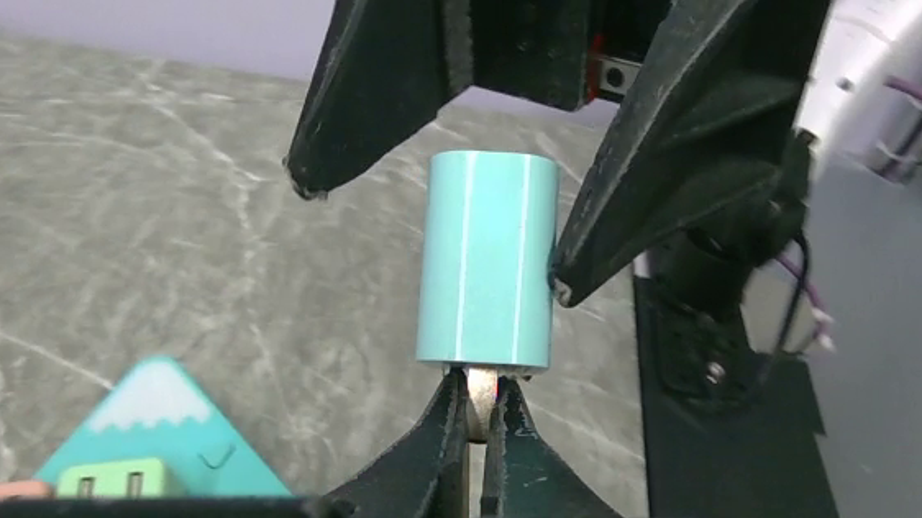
The actual length of the teal charger plug at (486, 258) is close to 0.041 m.
The physical width of the teal charger plug at (486, 258) comes out to 0.024 m.
